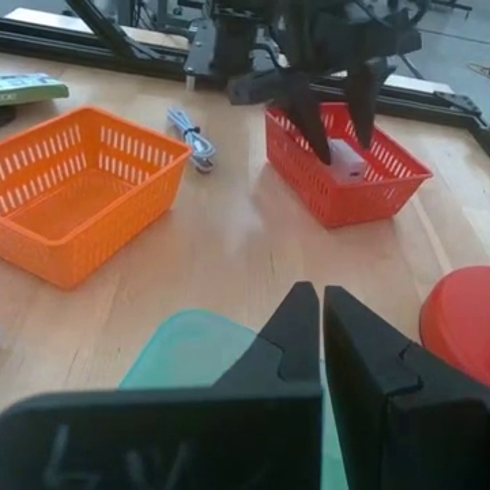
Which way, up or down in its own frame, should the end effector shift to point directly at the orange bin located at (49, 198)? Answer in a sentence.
Go down.
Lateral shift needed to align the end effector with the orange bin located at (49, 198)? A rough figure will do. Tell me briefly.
206 mm left, approximately.
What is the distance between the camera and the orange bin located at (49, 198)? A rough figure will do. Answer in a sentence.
I'd say 365 mm.
